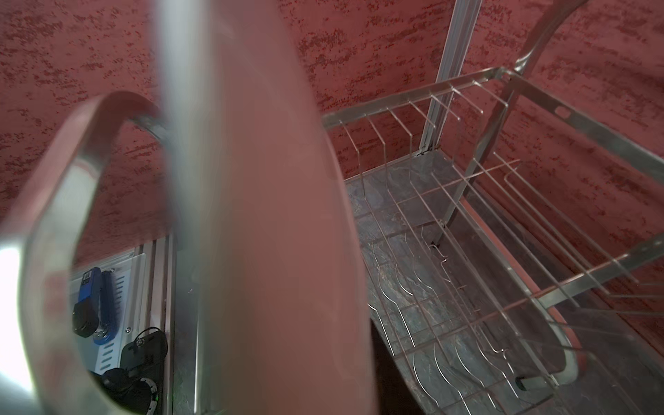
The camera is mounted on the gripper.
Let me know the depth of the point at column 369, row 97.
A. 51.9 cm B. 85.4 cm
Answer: A
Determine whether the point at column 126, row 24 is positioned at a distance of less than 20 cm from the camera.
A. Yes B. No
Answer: B
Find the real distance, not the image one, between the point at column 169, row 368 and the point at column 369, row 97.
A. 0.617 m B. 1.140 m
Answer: A
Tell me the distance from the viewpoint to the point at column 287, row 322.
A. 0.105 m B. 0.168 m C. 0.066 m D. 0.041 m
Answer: C
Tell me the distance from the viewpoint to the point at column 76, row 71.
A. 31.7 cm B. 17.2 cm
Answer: A
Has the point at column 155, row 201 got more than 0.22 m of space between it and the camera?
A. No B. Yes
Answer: B
